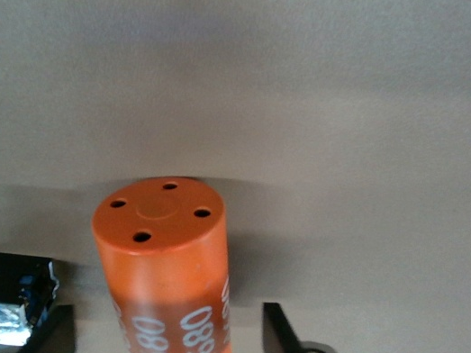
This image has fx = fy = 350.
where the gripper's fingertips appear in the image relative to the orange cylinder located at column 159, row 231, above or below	below
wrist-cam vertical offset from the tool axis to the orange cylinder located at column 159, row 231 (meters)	up: 0.051
